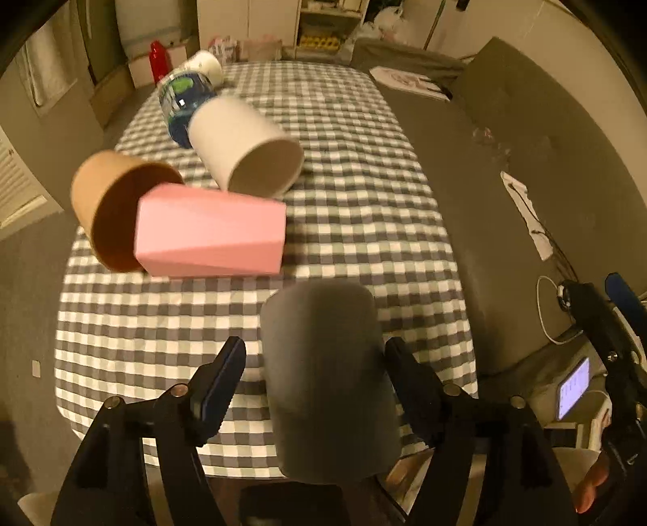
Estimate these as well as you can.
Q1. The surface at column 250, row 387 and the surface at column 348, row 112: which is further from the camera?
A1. surface at column 348, row 112

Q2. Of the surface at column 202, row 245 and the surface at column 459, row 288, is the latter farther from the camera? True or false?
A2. true

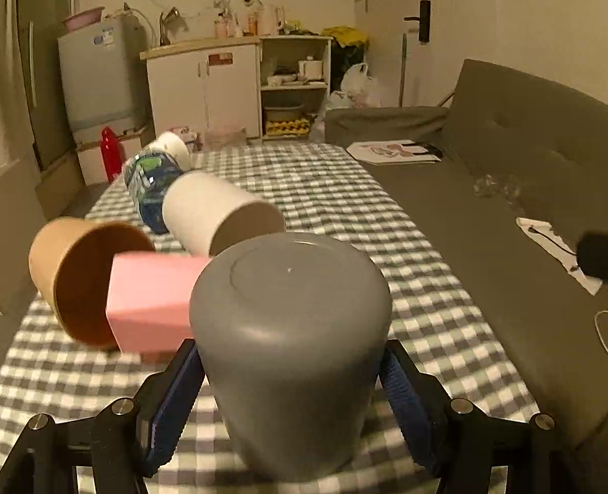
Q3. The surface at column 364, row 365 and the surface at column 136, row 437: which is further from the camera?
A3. surface at column 364, row 365

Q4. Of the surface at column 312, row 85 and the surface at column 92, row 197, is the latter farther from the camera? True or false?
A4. false

